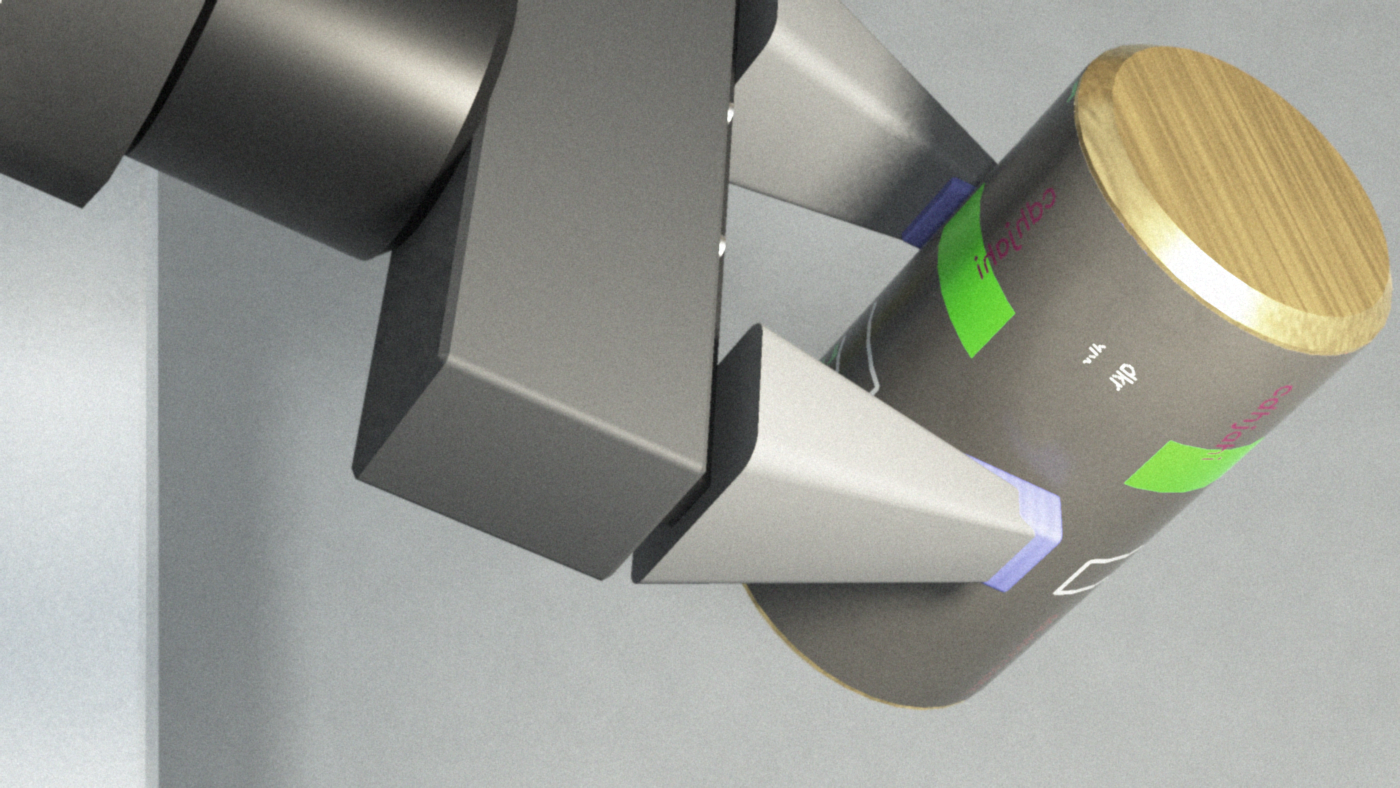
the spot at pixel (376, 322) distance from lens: 164 centimetres
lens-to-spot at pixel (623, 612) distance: 155 centimetres
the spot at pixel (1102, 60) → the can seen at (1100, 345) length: 5 centimetres
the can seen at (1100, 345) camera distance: 45 centimetres
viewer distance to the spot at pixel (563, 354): 41 centimetres
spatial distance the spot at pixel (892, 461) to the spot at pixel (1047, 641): 112 centimetres
